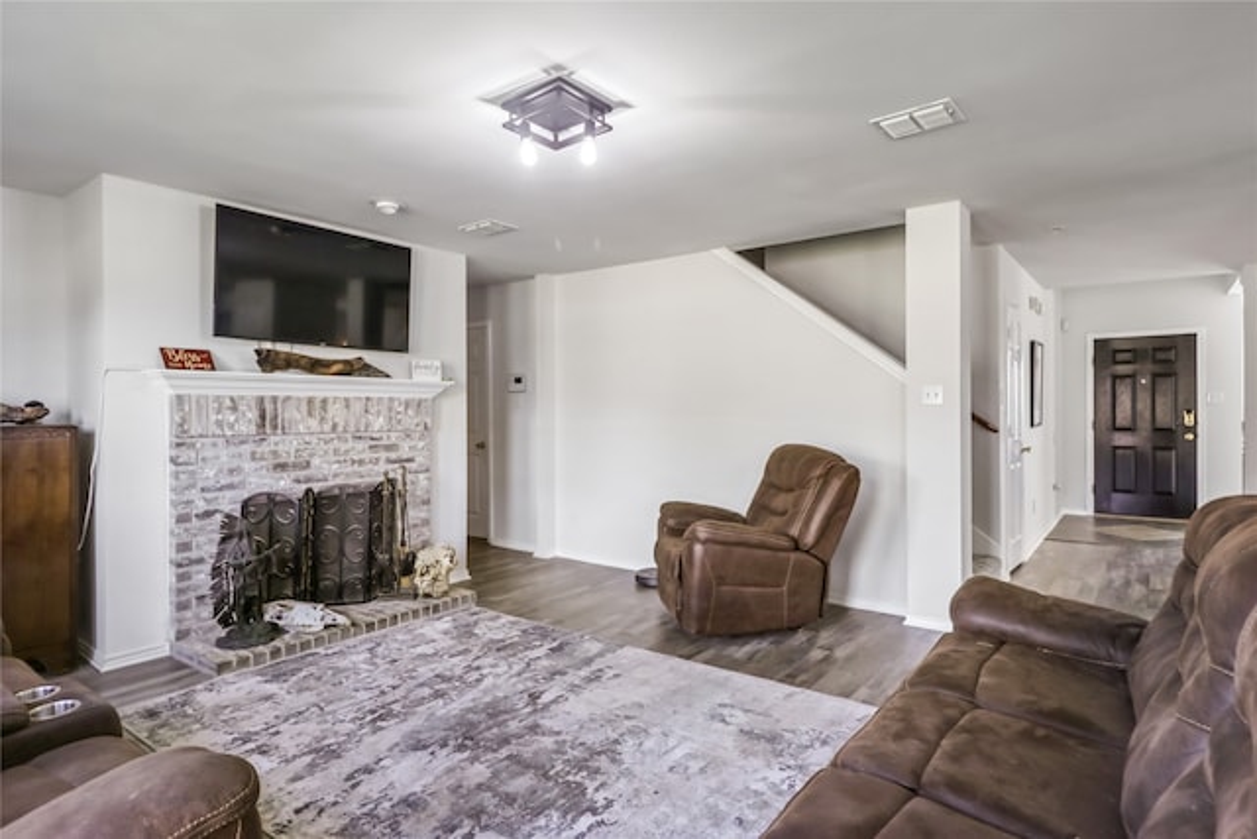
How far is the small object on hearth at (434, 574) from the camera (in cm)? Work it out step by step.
Edge pixels: (434, 545), (434, 597)
Actual size: about 31.2 cm
Apparent size = 597 - 545 = 52 px
Focal length: about 690 px
Depth = focal length * actual size / apparent size = 690 * 31.2 / 52 = 414.0 cm
